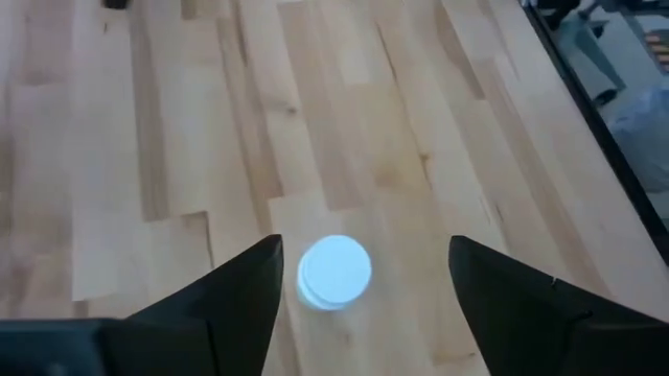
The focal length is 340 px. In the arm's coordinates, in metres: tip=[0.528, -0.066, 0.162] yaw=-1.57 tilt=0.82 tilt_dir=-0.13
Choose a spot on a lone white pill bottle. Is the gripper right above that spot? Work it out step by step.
Lone white pill bottle: at (335, 273)
Where the gripper would land: (339, 289)
Gap right in the image ≈ -0.003 m
Gap up in the image ≈ 0.008 m
Image right, in the arm's axes = (cos(yaw), sin(yaw)) = (cos(-1.57), sin(-1.57)) = (0.001, -1.000)
Image up, in the arm's axes = (-sin(yaw), cos(yaw)) = (1.000, 0.001)
Move = gap right × image right + gap up × image up = -0.003 × (0.001, -1.000) + 0.008 × (1.000, 0.001) = (0.008, 0.003) m
New position = tip + move = (0.528, -0.066) + (0.008, 0.003) = (0.536, -0.063) m
Distance to move = √(0.008² + 0.003²) = 0.009 m
Lined up (within 0.02 m)? 0.009 < 0.02, so yes
